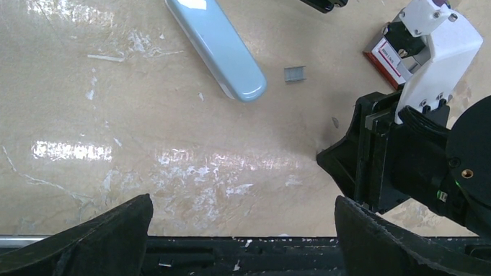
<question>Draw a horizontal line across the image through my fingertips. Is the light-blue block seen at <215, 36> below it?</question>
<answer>No.</answer>
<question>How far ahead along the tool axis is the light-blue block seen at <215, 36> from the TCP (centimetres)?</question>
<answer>13.2 centimetres forward.</answer>
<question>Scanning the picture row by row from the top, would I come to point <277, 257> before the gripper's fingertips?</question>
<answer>No.</answer>
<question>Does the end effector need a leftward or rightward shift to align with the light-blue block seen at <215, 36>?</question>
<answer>That's left.</answer>
